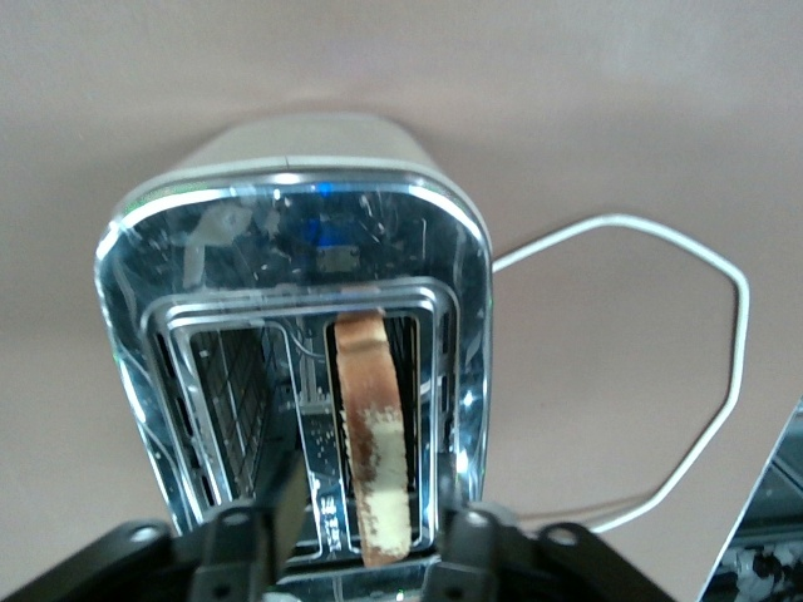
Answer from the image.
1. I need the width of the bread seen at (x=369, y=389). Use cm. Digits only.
2.1
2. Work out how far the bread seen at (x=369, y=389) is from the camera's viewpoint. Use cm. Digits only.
17.4
